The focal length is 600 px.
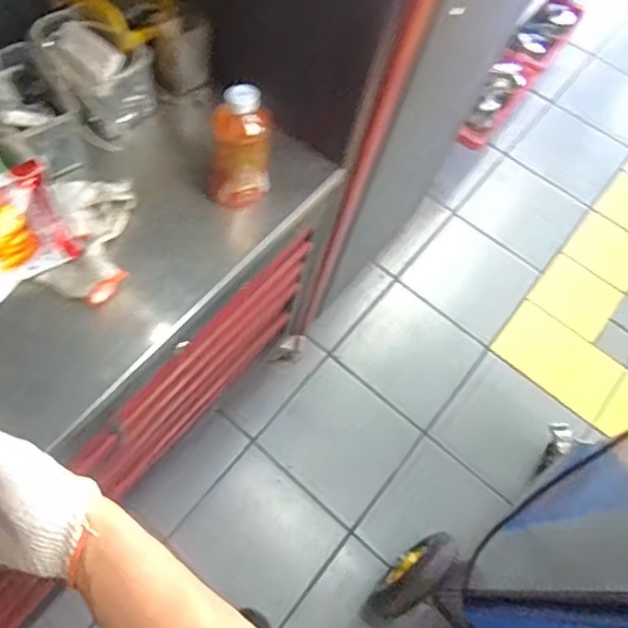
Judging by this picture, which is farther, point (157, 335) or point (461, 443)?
point (461, 443)

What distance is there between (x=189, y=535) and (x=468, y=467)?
67.2cm

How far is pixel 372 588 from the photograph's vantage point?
4.568ft

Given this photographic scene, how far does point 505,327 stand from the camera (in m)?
1.707

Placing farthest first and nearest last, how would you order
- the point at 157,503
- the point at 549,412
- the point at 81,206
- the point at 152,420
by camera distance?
1. the point at 549,412
2. the point at 157,503
3. the point at 152,420
4. the point at 81,206

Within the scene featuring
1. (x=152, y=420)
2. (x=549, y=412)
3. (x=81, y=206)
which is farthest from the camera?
(x=549, y=412)

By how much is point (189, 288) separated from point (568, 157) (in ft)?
5.275

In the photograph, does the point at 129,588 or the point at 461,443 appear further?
the point at 461,443

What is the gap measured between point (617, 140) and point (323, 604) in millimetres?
1633

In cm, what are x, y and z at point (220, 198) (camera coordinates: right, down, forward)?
(-12.5, -15.3, 77.2)

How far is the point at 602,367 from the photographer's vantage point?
1677 mm

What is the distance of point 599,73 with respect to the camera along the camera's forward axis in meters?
2.070

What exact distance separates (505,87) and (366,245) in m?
0.589

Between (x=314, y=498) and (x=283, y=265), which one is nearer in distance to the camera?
(x=283, y=265)

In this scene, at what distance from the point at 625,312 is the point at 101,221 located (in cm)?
153.9

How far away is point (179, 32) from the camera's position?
804 millimetres

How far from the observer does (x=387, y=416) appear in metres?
1.579

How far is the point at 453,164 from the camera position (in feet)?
6.055

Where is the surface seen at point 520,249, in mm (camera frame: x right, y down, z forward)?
(605, -198, 1871)

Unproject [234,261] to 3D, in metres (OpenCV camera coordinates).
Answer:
(-0.105, -0.069, 0.773)

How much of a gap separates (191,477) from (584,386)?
3.356 feet

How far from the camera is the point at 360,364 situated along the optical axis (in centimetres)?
160.6

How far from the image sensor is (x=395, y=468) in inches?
60.22
